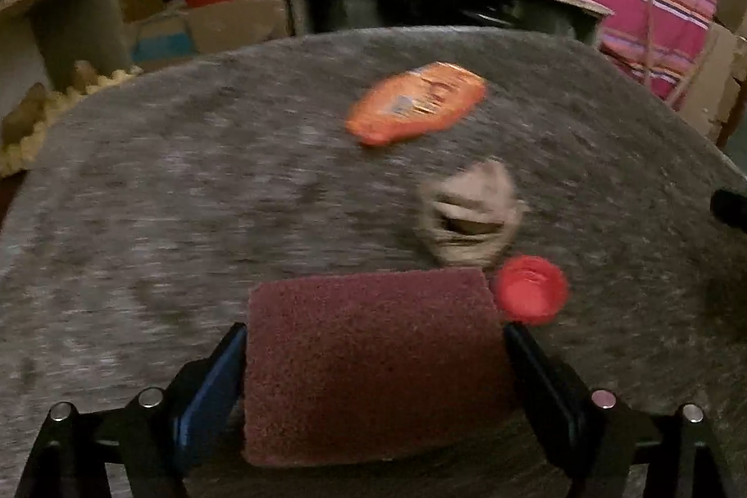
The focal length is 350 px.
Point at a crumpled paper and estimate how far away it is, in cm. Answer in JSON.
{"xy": [470, 212], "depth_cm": 14.3}
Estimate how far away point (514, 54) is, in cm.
35.5
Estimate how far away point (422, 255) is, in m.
0.166
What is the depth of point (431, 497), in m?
0.096
